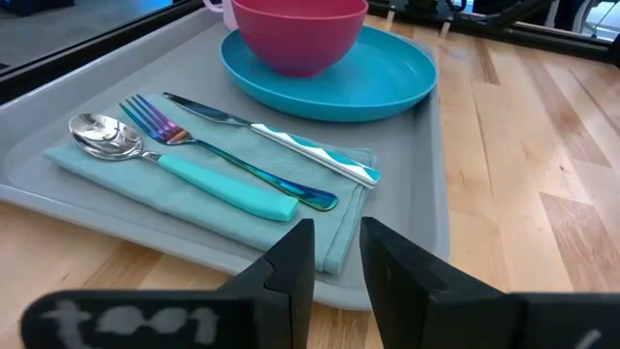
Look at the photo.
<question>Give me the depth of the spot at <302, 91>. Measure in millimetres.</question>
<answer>About 356 mm.</answer>
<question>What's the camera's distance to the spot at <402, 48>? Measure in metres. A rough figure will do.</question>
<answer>It's about 0.42 m away.</answer>
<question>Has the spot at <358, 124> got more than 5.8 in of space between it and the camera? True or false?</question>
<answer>True</answer>
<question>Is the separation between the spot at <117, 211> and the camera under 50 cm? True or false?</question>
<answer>True</answer>
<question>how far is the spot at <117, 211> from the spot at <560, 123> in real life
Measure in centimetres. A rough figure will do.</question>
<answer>They're about 48 cm apart.</answer>
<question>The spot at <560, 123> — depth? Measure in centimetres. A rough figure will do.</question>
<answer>Looks like 38 cm.</answer>
